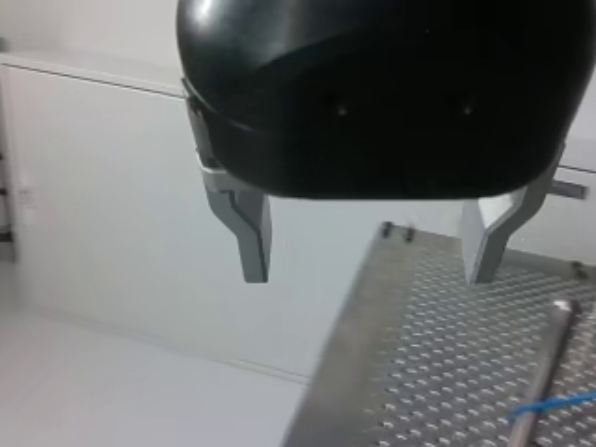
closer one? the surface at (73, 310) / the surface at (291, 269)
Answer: the surface at (291, 269)
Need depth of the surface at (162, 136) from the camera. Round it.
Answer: around 1.3 m
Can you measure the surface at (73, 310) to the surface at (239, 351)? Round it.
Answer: around 0.5 m
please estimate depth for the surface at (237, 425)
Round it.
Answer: around 1.3 m
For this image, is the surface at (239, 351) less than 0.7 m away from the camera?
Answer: no
